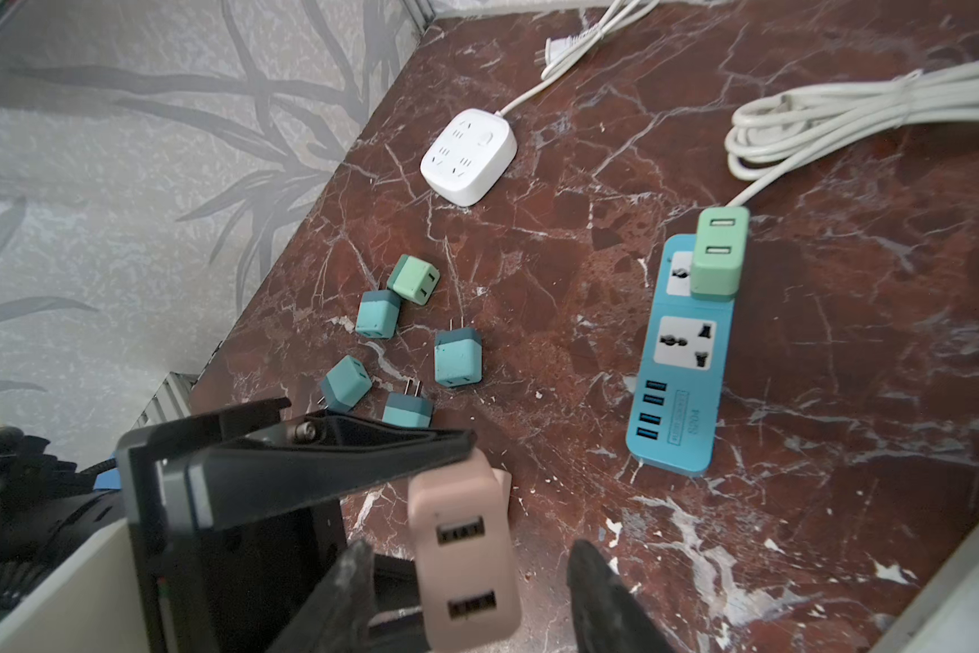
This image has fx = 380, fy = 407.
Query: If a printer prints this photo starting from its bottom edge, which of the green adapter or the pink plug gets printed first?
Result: the pink plug
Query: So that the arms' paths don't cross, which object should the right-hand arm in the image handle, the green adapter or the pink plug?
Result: the green adapter
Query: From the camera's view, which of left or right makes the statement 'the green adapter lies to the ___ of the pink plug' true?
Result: right
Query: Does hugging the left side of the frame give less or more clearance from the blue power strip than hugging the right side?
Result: more
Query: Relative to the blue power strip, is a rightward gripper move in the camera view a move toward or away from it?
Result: toward
